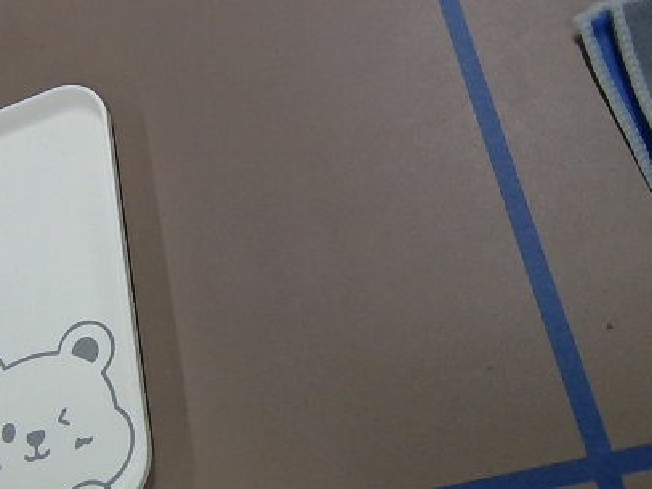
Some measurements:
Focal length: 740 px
Question: how far away is the point at [316, 355] from the point at [649, 438]
Give it in centimeters. Just the number.
Answer: 15.0

Question: What is the distance between the camera and the point at [649, 438] in centimeters? Just the number.
Answer: 32.0

Question: What's the distance to the point at [34, 210] from the camera position in centimeters? Just the number.
Answer: 44.1

Question: Checking: how far is the point at [539, 156] from my camera right now in centimeters? Just the number.
Answer: 37.5

Question: What depth does the camera see the point at [620, 141] at in centimeters? Just the number.
Answer: 36.8

Question: camera to the point at [393, 289] distance pls
Give it in centimeters. Just the number.
Answer: 37.0

Question: Compute the depth of the point at [316, 355] in camera coordinates. Give it in centimeters. Just the number.
Answer: 36.7

